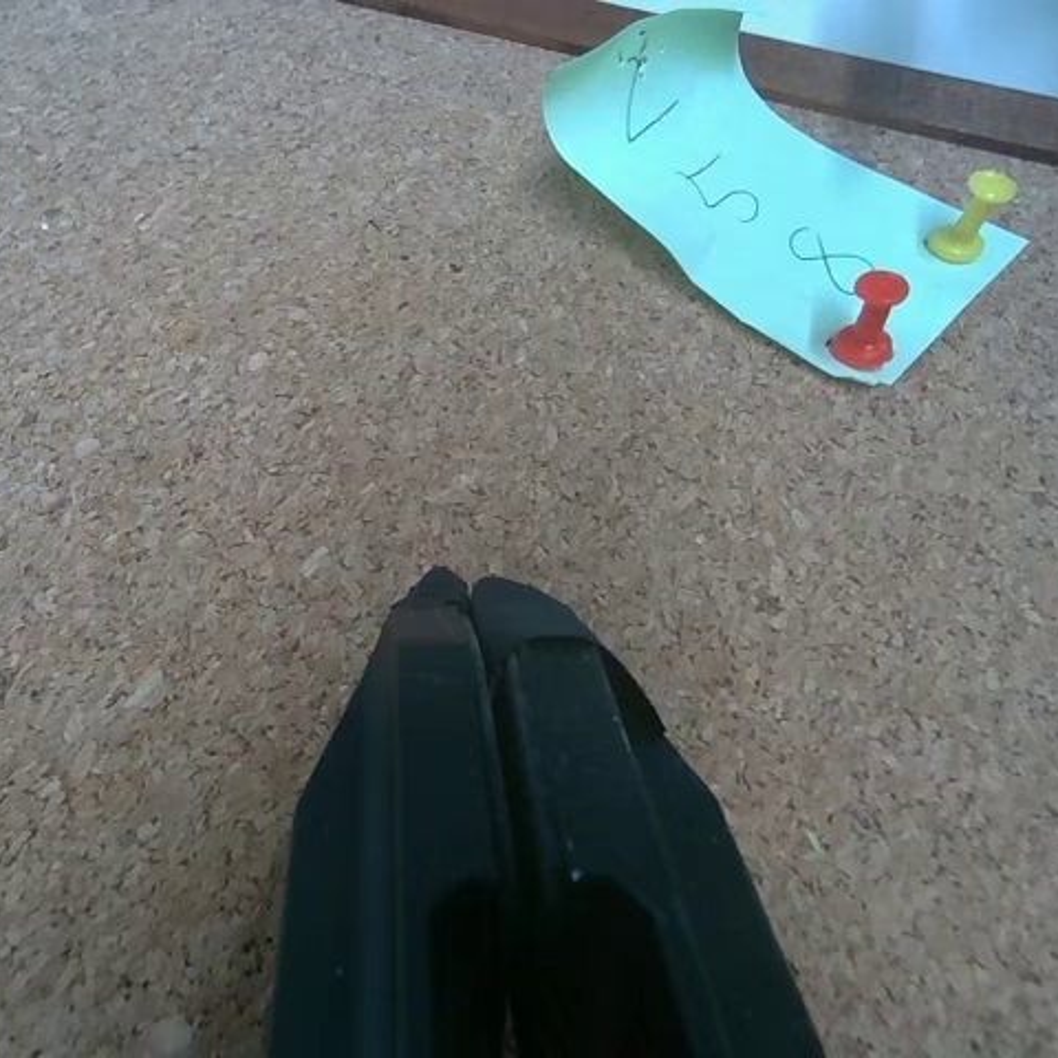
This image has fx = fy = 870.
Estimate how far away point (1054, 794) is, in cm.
9.4
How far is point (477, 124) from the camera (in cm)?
16.1
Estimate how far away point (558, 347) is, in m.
0.13
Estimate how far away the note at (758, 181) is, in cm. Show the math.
Real size ≈ 7.1 cm
Opposite edges: (595, 51), (945, 330)
Size in the image = √((945 − 595)² + (330 − 51)²) = 448 px
Depth = focal length × real size ÷ size in the image = 870 × 7.1 ÷ 448 = 13.8 cm
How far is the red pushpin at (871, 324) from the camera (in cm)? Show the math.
Real size ≈ 1.4 cm
Opposite edges: (853, 367), (894, 275)
Size in the image = √((894 − 853)² + (367 − 275)²) = 101 px
Depth = focal length × real size ÷ size in the image = 870 × 1.4 ÷ 101 = 12.1 cm
